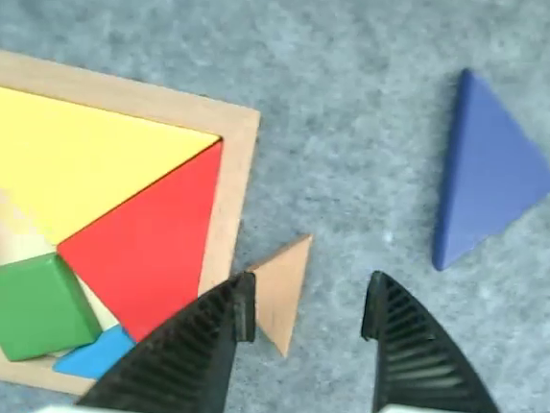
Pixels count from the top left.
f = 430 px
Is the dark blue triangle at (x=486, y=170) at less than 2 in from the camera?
No

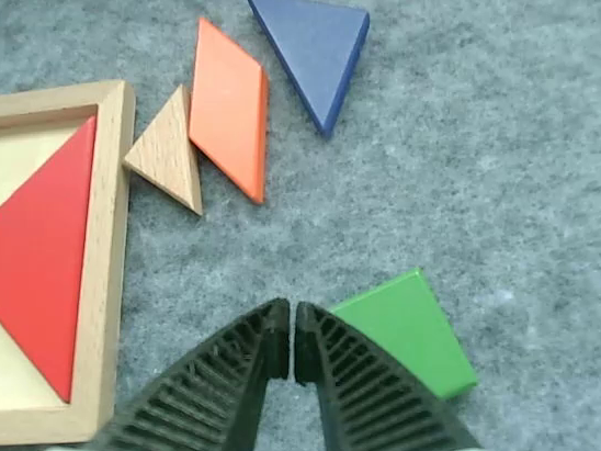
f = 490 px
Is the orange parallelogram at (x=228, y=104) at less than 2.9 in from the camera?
No

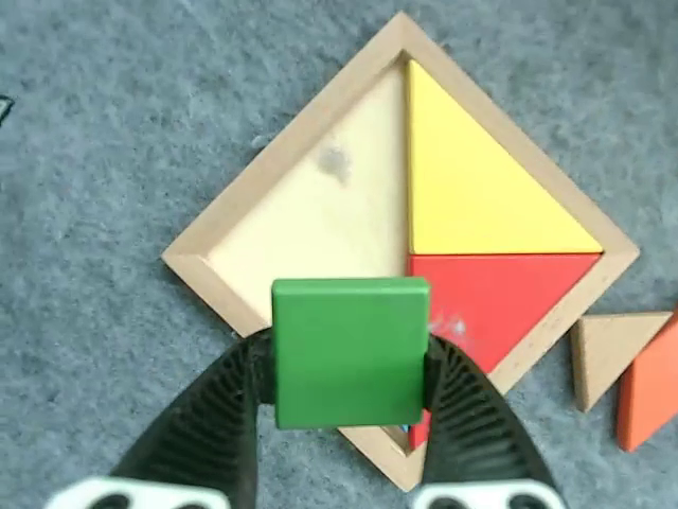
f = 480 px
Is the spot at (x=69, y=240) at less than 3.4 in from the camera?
No

